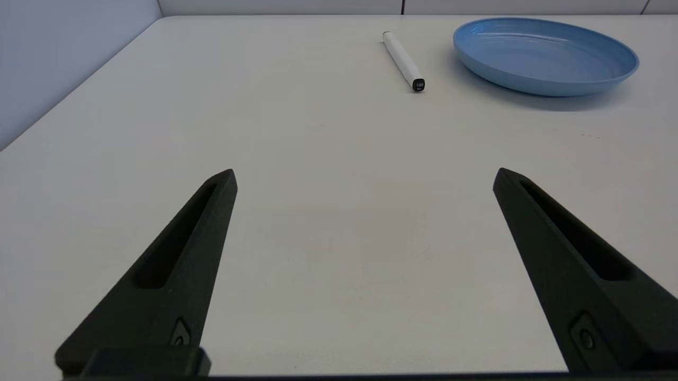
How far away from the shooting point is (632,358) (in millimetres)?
62

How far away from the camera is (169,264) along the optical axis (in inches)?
3.20

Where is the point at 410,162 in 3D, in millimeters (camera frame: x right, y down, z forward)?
(54, -27, 281)

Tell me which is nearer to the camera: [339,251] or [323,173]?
[339,251]

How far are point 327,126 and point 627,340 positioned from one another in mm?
282

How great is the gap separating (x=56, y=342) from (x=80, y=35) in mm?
377

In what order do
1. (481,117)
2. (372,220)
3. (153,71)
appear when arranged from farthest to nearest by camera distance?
(153,71) → (481,117) → (372,220)

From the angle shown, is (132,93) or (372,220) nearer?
(372,220)

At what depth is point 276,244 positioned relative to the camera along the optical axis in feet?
0.721

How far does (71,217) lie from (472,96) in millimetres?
373

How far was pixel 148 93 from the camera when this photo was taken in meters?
0.371

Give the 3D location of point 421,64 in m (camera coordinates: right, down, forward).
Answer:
(0.096, -0.162, 0.423)

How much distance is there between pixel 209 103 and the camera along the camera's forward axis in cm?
35.4

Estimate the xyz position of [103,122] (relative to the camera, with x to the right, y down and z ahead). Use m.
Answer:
(-0.233, -0.070, 0.327)

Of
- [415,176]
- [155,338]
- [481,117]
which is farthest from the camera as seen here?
[481,117]

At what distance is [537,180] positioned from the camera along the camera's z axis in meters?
0.265

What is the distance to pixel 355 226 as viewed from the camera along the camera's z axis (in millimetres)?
230

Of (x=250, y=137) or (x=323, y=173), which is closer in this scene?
(x=323, y=173)

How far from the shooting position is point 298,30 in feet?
1.692

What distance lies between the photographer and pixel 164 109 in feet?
1.130

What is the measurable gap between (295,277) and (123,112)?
27.2cm

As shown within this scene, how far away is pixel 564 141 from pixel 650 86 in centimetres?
18.0

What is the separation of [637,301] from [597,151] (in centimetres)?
28.2
